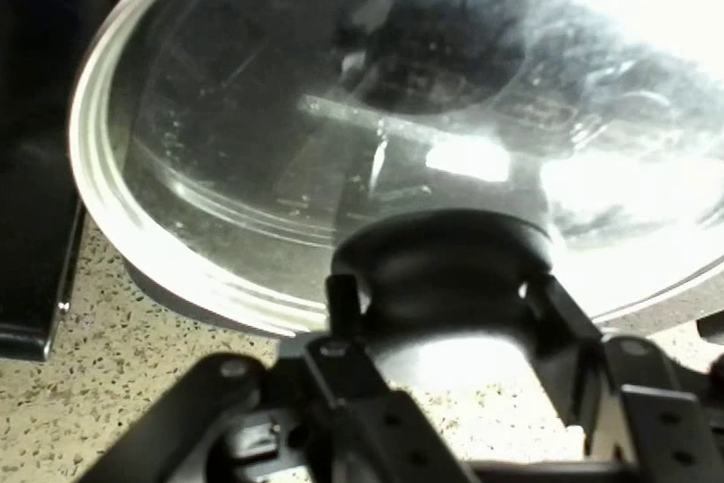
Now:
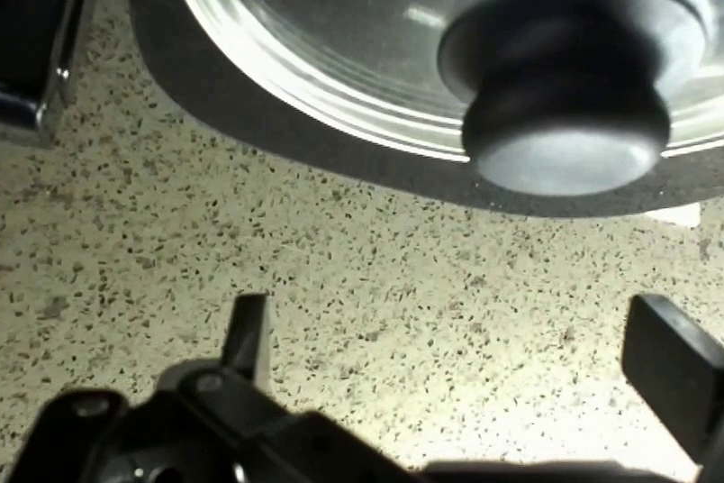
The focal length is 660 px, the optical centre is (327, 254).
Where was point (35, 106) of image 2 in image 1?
[43, 341]
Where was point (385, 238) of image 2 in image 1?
hidden
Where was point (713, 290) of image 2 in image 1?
hidden
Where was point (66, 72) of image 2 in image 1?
[67, 306]
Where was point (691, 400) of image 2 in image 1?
on the gripper
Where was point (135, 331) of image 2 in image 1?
out of view
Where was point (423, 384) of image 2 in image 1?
out of view
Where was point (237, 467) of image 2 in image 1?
on the gripper
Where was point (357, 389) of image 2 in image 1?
out of view
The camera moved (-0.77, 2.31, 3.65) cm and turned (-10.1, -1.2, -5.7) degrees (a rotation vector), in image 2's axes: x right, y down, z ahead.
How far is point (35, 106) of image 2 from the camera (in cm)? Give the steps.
Same point in image 1: (43, 341)
Lens distortion: small
Without the rotation = (43, 341) rotated by (10.1, 1.2, 5.7) degrees = (59, 197)
Parallax in y = 197 - 106 = 91 px
Pixels from centre = 197 - 254 = -57 px
Depth = (focal length * move down - pixels from centre * move ahead) / parallax = (660 * 2.31 - (-57) * 3.65) / 91 = (1524.6 - (-208.05)) / 91 = 1732.65 / 91 = 19.0 cm
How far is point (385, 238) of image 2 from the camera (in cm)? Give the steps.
Same point in image 1: hidden, so can't triangulate
Depth by eye: about 35.3 cm
